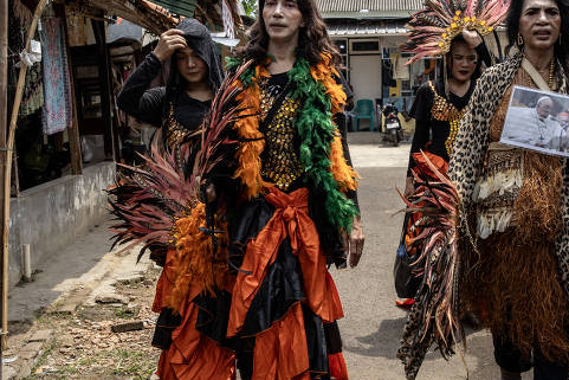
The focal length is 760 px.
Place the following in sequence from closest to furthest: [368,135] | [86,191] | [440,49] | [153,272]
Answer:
1. [440,49]
2. [153,272]
3. [86,191]
4. [368,135]

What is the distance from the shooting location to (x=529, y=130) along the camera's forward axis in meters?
3.26

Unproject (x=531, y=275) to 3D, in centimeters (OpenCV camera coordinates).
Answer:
(111, 38, 331)

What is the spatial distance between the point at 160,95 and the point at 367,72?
2135 centimetres

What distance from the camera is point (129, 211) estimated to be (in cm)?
418

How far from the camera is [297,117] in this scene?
3744 millimetres

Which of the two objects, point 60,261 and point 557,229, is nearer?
point 557,229

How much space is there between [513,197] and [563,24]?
2.76 feet

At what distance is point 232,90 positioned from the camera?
3763mm

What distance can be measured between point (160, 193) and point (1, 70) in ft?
3.15

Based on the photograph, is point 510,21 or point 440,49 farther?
point 440,49

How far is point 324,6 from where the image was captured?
1029 inches

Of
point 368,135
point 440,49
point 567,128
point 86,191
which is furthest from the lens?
point 368,135

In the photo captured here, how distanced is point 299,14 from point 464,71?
1.77 metres

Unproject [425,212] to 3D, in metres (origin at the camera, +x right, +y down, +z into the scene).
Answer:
(0.63, 0.10, 3.37)

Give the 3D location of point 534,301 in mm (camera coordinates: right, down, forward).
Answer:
(1108, 495, 3287)

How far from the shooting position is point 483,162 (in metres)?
3.47

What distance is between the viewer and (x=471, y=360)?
4.70 meters

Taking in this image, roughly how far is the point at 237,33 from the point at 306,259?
41.0 feet

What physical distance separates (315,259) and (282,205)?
12.4 inches

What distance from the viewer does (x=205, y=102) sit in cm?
427

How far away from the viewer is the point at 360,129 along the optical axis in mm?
25844

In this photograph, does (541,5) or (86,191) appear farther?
(86,191)
